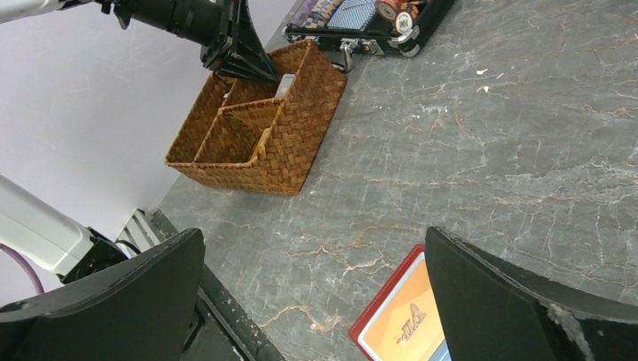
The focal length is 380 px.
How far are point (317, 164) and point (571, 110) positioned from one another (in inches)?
10.77

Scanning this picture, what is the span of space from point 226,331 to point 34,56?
550 mm

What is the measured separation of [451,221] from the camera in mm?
331

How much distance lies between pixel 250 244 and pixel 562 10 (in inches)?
16.72

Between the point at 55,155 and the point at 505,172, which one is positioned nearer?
the point at 505,172

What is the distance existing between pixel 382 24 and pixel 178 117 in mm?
466

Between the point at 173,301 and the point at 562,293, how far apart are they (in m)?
0.104

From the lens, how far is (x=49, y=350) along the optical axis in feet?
0.206

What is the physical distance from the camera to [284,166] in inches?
18.11

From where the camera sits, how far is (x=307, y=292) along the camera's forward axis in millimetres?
395

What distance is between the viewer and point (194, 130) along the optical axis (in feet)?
2.107

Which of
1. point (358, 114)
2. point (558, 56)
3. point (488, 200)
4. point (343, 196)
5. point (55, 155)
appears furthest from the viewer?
point (55, 155)

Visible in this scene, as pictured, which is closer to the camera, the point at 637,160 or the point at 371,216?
the point at 637,160

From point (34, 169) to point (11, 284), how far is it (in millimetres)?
222

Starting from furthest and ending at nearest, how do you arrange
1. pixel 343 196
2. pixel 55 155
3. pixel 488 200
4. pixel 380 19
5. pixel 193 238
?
1. pixel 55 155
2. pixel 380 19
3. pixel 343 196
4. pixel 488 200
5. pixel 193 238

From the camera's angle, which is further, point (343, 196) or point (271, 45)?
point (271, 45)

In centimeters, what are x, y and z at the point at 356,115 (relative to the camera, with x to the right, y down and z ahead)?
(4.7, -8.2, 48.5)

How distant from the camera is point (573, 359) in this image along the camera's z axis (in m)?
0.063

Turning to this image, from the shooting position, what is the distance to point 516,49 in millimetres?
378

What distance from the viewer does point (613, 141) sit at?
11.05 inches

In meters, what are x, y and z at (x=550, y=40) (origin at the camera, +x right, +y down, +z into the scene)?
(0.216, -0.131, 0.358)

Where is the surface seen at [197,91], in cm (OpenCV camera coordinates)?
(-25.1, -18.4, 79.0)

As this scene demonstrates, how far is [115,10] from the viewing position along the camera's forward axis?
0.443 m
